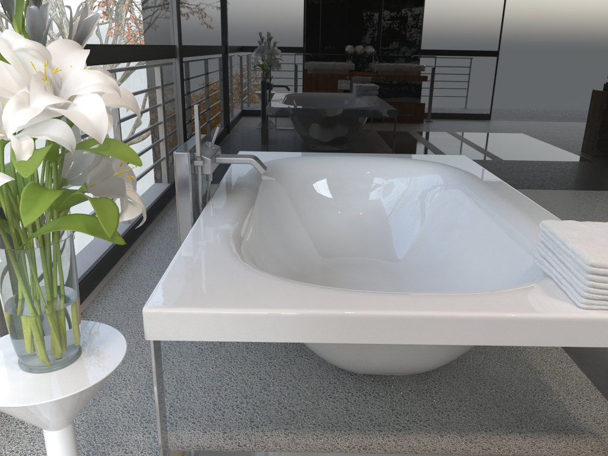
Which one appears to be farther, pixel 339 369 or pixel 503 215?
pixel 503 215

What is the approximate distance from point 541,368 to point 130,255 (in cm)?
207

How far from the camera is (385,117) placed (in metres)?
4.17

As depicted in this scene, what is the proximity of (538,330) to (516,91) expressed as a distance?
3.33m

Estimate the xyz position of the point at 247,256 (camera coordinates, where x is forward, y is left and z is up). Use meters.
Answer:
(1.61, 0.17, -0.10)

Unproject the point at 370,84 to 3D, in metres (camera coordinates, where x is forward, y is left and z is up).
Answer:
(4.09, -0.51, 1.07)

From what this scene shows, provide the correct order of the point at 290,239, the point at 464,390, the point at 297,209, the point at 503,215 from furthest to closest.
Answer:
the point at 297,209, the point at 290,239, the point at 503,215, the point at 464,390

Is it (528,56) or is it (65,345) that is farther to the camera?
(528,56)

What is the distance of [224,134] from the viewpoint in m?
4.21

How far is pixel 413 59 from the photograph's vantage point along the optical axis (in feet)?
13.2

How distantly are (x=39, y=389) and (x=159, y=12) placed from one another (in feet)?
19.6

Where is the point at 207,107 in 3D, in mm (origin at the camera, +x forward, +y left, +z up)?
(4146, 760, 910)

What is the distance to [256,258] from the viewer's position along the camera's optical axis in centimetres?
183

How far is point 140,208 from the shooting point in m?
0.96

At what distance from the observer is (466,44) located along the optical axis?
3998mm

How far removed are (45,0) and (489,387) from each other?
38.3 ft

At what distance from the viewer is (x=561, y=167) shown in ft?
14.1

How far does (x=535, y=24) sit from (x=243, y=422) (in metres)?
3.69

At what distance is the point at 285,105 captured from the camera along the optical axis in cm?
414

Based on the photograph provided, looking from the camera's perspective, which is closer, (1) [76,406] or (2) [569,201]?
(1) [76,406]

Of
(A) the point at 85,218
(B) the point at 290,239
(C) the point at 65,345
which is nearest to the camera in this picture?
(A) the point at 85,218

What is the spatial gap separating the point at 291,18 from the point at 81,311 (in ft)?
8.82

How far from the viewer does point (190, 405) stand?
1677 mm
